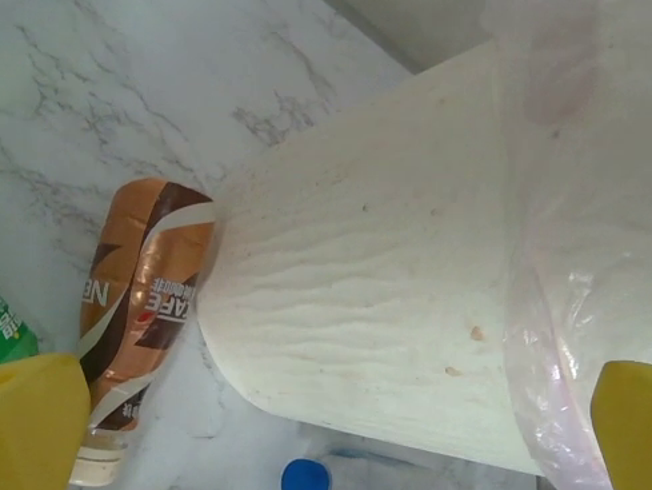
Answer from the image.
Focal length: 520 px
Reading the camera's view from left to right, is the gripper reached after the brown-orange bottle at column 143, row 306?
yes
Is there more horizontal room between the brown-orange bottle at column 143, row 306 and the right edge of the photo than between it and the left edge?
yes
